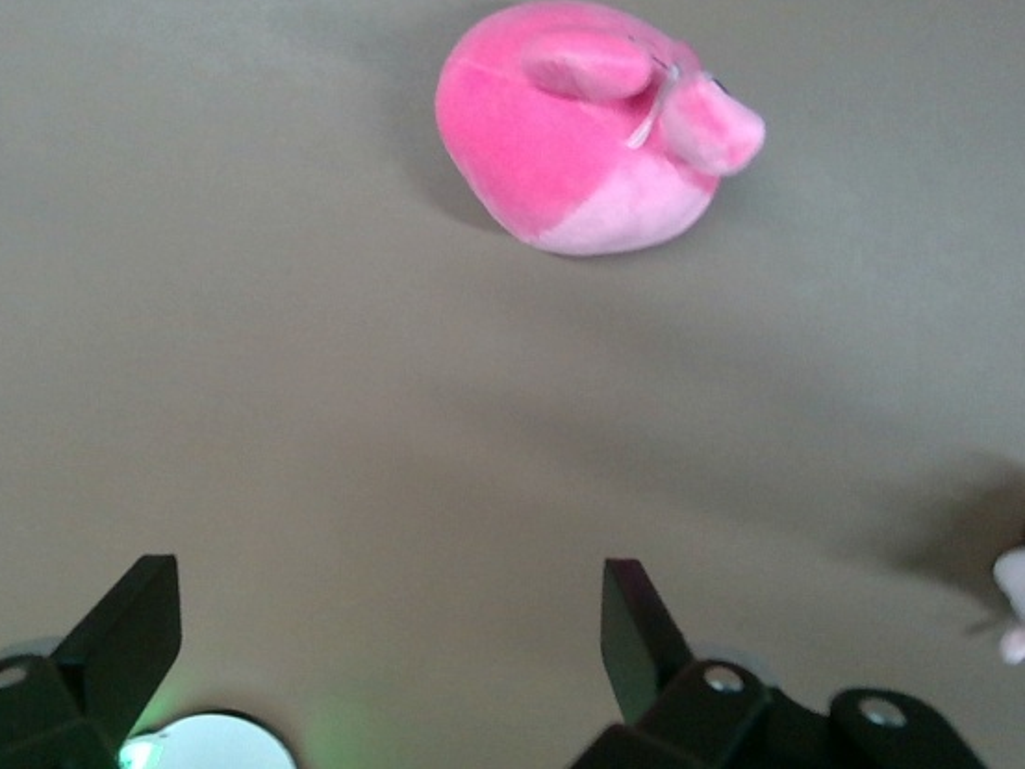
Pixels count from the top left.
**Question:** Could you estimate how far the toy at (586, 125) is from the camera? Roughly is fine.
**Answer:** 0.37 metres.

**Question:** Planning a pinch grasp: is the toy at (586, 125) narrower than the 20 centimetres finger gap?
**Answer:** Yes.

